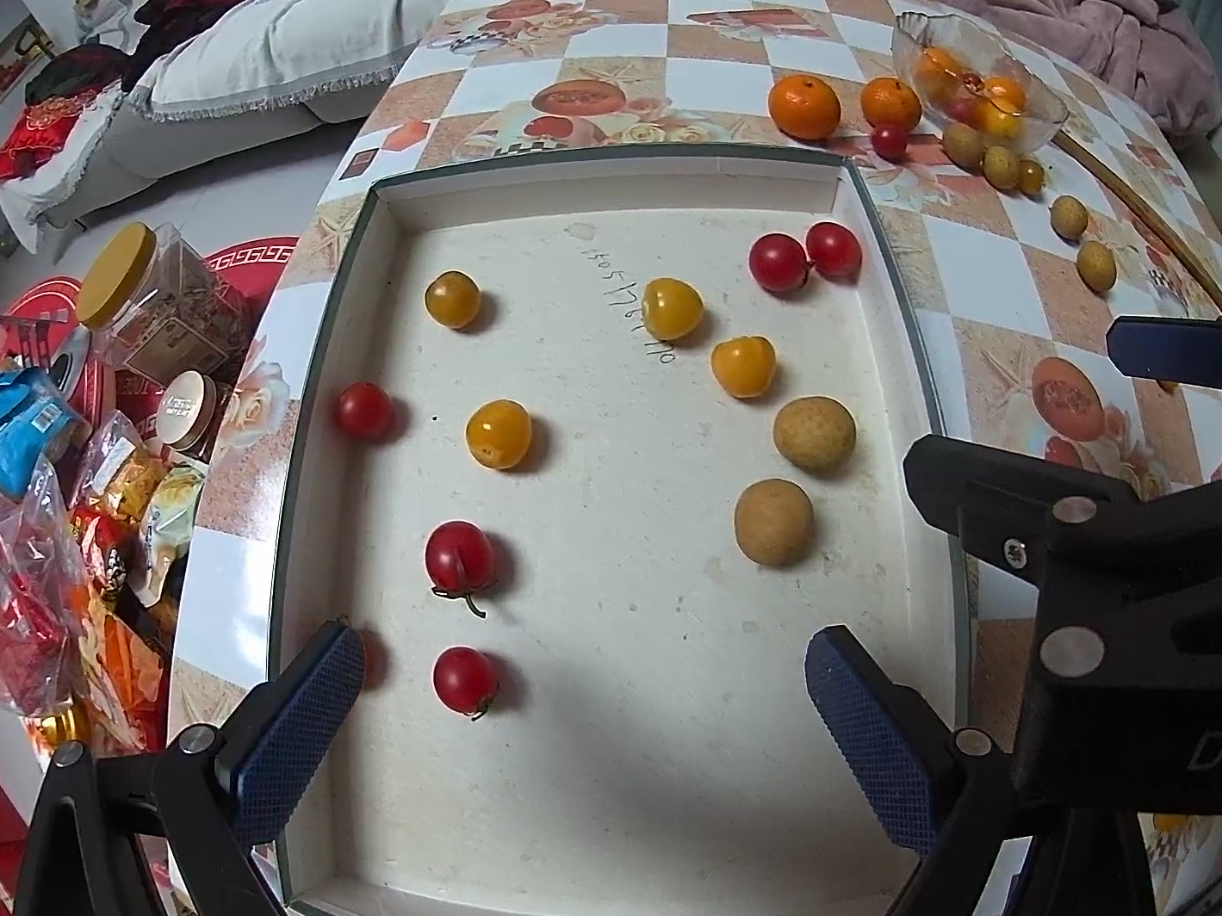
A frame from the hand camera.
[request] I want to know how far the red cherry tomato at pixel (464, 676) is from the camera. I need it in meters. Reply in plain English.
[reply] Looks like 0.147 m.
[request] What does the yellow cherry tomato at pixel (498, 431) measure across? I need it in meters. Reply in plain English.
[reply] Probably around 0.022 m.
